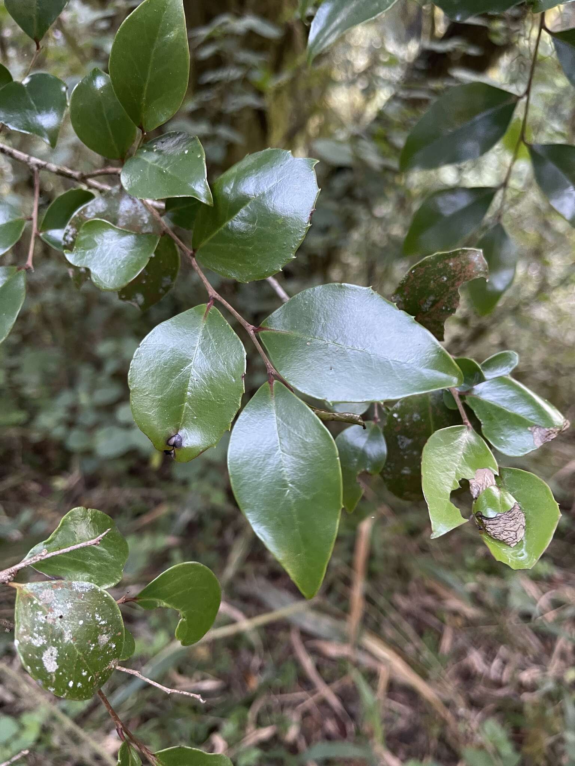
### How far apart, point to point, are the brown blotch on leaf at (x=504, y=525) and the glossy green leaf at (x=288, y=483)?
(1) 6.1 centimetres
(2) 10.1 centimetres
1

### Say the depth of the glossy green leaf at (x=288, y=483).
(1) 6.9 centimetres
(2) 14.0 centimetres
2

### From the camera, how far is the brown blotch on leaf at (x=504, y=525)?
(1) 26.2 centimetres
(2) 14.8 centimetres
2

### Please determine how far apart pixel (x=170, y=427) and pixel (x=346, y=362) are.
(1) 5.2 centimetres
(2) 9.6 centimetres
1

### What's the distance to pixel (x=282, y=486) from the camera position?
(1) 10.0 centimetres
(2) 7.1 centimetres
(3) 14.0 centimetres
3

